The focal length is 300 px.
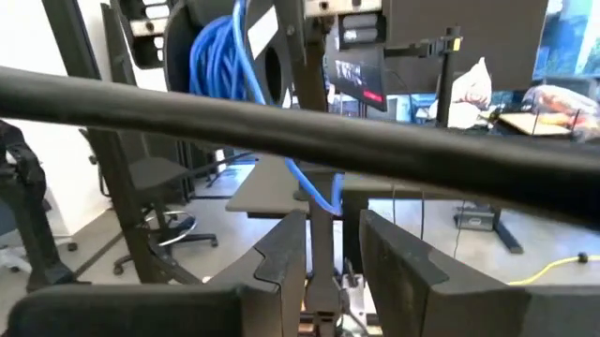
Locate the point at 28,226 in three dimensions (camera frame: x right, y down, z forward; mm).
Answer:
(-589, 120, 637)

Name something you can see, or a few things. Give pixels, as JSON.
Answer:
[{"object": "black frame bars", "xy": [282, 123]}]

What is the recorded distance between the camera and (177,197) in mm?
2784

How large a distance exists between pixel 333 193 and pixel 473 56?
2.988 meters

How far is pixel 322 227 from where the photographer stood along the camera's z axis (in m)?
0.546

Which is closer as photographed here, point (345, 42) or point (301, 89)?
point (345, 42)

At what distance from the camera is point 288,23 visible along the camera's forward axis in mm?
180

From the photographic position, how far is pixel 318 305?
1.986 ft

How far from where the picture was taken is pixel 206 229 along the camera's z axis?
241.6 centimetres

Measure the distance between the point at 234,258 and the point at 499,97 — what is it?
2.839 m

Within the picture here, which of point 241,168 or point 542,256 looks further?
point 241,168

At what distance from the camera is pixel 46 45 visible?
2260mm

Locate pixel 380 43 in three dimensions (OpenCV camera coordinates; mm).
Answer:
(49, -82, 197)

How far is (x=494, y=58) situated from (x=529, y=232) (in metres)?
1.640

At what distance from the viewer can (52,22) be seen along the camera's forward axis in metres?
0.435

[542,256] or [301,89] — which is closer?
[301,89]

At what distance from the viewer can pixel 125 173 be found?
1.756ft

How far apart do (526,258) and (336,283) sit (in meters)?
1.950
